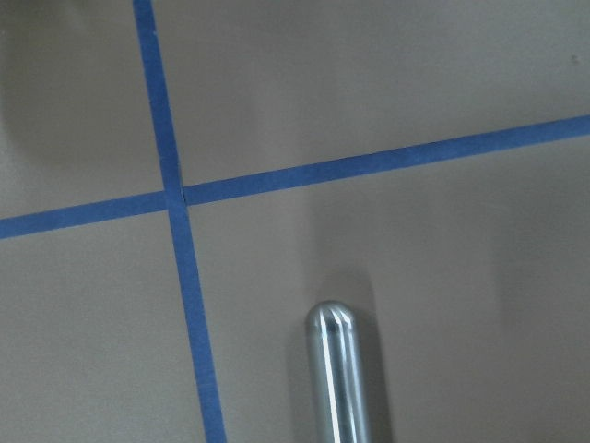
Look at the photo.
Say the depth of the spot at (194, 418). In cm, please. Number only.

20.8

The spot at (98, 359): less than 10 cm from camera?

no

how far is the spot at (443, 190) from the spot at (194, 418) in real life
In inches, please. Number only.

6.4

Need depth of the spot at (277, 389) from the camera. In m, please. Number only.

0.207

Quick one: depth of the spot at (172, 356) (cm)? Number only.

21.0

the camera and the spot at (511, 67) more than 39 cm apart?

no

